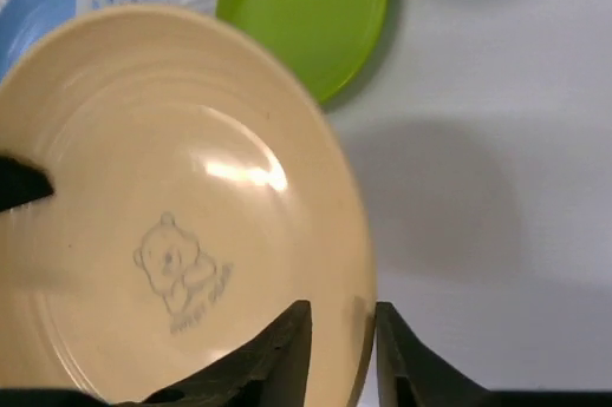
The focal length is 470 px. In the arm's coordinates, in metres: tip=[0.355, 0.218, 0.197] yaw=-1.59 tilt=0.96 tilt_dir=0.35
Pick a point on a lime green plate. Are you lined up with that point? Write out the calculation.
Lime green plate: pixel (319, 20)
Going straight down, the gripper lands at: (354, 309)
Offset right in the image ≈ -0.116 m
Offset up in the image ≈ 0.194 m
Image right, in the arm's axes = (cos(yaw), sin(yaw)) = (cos(-1.59), sin(-1.59)) = (-0.019, -1.000)
Image up, in the arm's axes = (-sin(yaw), cos(yaw)) = (1.000, -0.019)
Move = offset right × image right + offset up × image up = -0.116 × (-0.019, -1.000) + 0.194 × (1.000, -0.019) = (0.196, 0.112) m
New position = tip + move = (0.355, 0.218) + (0.196, 0.112) = (0.551, 0.330) m
Distance to move = √(0.196² + 0.112²) = 0.226 m
Lined up (within 0.02 m)? 0.226 ≥ 0.02, so no
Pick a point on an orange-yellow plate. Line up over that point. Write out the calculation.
Orange-yellow plate: pixel (206, 209)
Going straight down, the gripper lands at: (354, 309)
Offset right in the image ≈ -0.070 m
Offset up in the image ≈ 0.037 m
Image right, in the arm's axes = (cos(yaw), sin(yaw)) = (cos(-1.59), sin(-1.59)) = (-0.019, -1.000)
Image up, in the arm's axes = (-sin(yaw), cos(yaw)) = (1.000, -0.019)
Move = offset right × image right + offset up × image up = -0.070 × (-0.019, -1.000) + 0.037 × (1.000, -0.019) = (0.038, 0.069) m
New position = tip + move = (0.355, 0.218) + (0.038, 0.069) = (0.393, 0.287) m
Distance to move = √(0.038² + 0.069²) = 0.079 m
Lined up before moving (within 0.02 m)? 0.079 ≥ 0.02, so no
